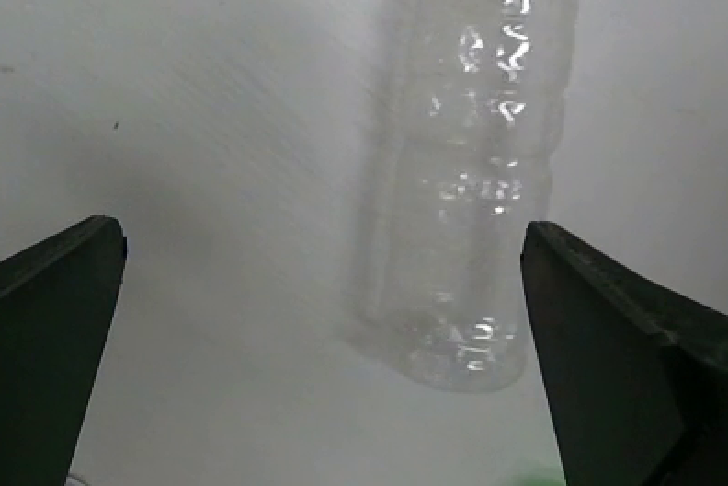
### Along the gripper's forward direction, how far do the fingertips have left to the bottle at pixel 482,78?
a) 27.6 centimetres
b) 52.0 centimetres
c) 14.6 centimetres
c)

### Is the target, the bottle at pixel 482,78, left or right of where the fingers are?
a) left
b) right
b)

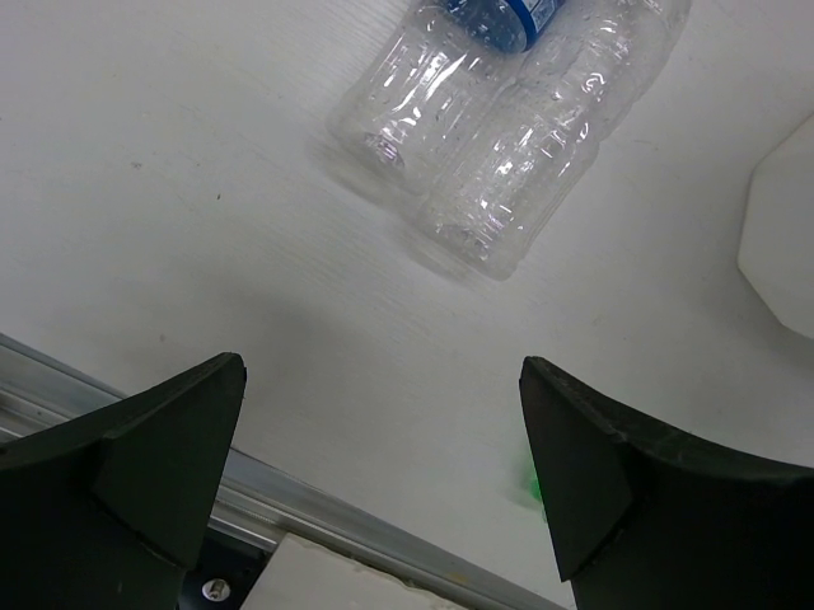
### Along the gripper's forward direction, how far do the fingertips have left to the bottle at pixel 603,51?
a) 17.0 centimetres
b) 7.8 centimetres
a)

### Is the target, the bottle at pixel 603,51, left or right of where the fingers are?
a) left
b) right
b)

